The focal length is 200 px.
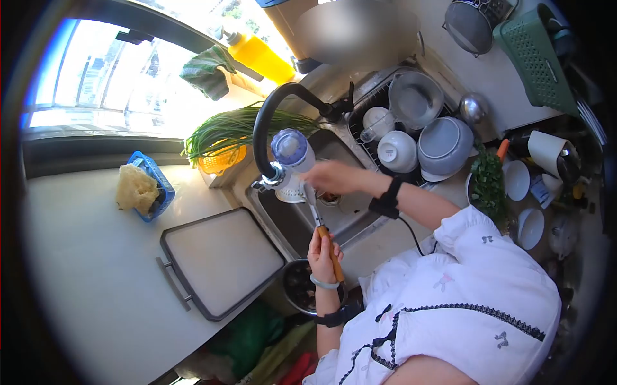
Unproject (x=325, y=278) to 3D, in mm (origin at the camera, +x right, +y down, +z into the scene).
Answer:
(21, 194, 400)

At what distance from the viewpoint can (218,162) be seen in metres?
0.610

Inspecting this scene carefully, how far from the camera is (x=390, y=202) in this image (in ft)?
1.359

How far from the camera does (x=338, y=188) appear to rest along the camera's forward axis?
0.406m

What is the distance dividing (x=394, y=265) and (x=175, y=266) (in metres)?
0.531

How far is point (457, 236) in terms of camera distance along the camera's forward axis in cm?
25.7

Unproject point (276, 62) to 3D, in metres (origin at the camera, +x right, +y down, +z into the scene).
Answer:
(-0.100, -0.325, 0.424)

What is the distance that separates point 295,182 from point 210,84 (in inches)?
12.42

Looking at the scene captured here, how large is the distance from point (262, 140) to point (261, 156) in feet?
0.088

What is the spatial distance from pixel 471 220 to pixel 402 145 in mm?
306

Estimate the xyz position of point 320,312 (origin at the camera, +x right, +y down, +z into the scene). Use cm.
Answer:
(1.0, 27.9, 38.4)

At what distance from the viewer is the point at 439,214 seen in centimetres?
32.0

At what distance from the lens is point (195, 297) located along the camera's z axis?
34.8 cm

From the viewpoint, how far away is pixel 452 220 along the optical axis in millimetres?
279

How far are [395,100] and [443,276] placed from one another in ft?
1.606

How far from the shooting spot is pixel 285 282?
23.63 inches

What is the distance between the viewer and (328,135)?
0.788 m
